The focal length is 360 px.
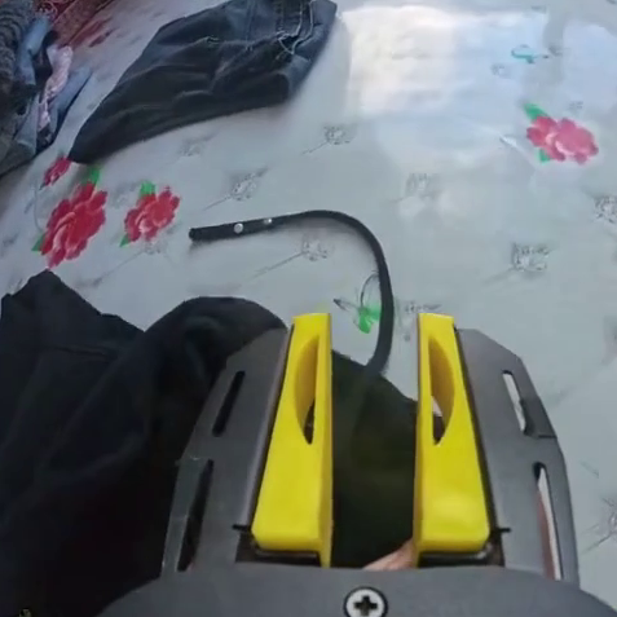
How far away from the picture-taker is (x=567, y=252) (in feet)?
0.821

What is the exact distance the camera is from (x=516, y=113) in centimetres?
31.3

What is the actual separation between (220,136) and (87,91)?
483 mm

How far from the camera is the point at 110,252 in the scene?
1.284ft

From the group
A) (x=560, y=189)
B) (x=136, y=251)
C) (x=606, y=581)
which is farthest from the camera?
(x=136, y=251)

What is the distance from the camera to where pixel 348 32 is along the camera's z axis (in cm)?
43.4

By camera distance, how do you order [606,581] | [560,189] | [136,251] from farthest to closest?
[136,251]
[560,189]
[606,581]

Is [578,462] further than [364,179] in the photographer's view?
No

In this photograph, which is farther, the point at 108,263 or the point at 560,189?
the point at 108,263

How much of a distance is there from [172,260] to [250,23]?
371 mm

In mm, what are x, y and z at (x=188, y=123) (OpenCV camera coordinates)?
(-165, -245, 440)

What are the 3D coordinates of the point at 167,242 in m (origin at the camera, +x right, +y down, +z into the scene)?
(-0.150, -0.070, 0.368)

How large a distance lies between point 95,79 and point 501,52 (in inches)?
30.43

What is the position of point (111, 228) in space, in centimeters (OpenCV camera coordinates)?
(-24.1, -9.8, 40.6)

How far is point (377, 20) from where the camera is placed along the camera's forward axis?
434mm

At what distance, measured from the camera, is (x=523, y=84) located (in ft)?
1.068

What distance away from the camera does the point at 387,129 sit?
344 mm

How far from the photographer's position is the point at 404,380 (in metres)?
0.250

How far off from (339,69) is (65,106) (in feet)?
1.893

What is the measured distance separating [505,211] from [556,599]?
0.306 meters

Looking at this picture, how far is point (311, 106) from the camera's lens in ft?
1.267

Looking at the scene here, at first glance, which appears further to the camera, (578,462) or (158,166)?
(158,166)

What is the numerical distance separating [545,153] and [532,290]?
15.5 cm
